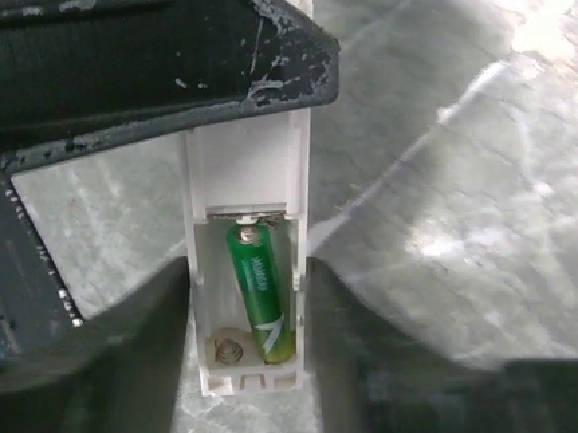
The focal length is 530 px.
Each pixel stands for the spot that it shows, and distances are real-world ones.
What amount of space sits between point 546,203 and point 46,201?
215 mm

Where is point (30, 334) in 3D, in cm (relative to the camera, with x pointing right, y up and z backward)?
(-12.7, -5.8, -25.3)

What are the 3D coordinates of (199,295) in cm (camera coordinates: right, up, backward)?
(-2.3, -2.0, -13.2)

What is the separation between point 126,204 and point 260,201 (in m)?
0.118

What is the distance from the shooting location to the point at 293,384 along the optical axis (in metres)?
0.144

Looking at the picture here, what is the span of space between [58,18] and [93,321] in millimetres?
53

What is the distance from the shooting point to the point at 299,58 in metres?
0.099

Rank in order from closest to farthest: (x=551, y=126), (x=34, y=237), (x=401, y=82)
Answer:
(x=551, y=126)
(x=401, y=82)
(x=34, y=237)

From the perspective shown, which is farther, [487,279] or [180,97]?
[487,279]

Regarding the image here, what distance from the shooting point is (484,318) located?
149 millimetres

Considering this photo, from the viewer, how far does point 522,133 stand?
0.144 m

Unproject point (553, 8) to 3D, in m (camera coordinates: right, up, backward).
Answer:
(0.070, 0.055, -0.140)

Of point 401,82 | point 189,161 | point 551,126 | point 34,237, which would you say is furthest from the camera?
point 34,237

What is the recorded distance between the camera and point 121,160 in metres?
0.223

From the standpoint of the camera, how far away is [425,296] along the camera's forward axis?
15.8 centimetres

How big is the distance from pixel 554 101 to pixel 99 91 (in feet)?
0.375

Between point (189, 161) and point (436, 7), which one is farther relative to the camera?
point (436, 7)

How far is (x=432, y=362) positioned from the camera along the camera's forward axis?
78 millimetres

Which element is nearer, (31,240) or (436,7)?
(436,7)

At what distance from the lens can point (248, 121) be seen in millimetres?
112

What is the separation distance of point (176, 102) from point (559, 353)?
0.116m

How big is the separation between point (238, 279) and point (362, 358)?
0.056 m

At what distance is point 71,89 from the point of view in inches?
3.51
